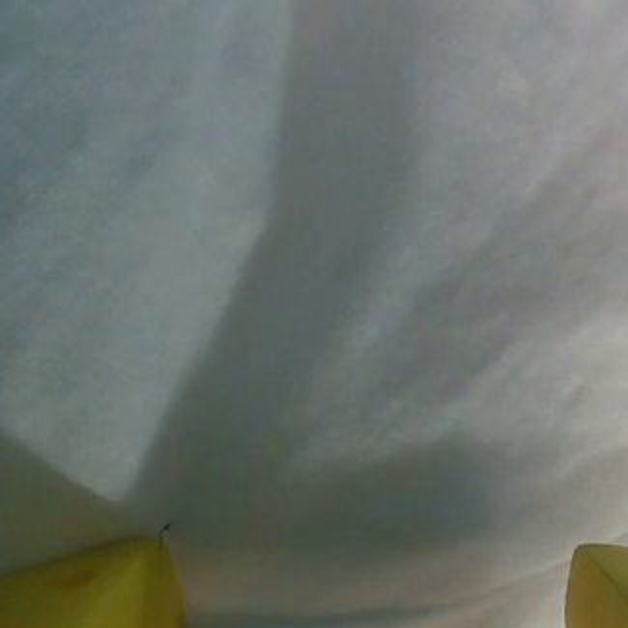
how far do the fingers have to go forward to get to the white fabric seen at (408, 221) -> Roughly 0.026 meters
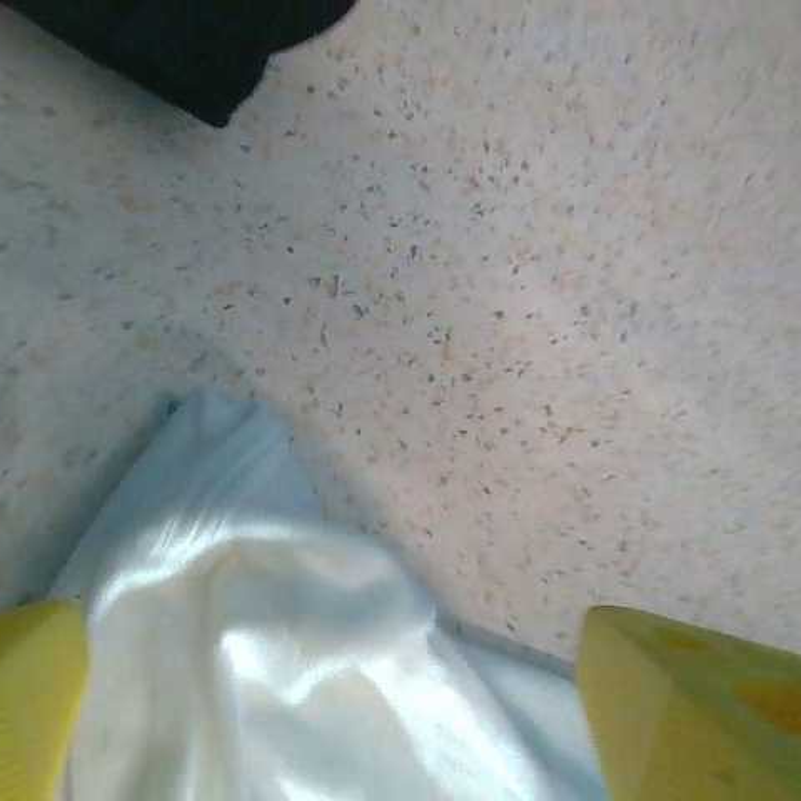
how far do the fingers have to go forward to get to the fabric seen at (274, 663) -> Roughly 0.025 meters
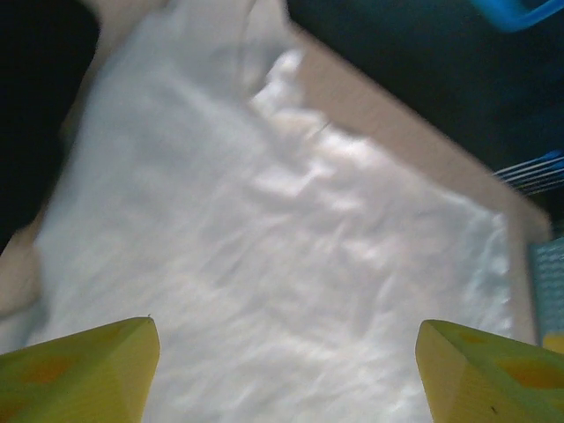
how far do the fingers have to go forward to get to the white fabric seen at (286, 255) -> Roughly 0.183 meters
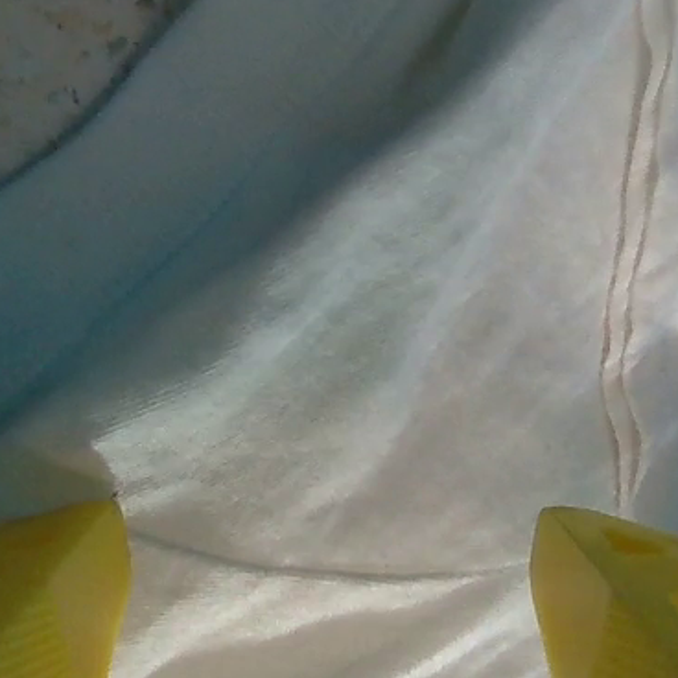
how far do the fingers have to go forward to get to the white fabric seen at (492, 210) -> Roughly 0.059 meters
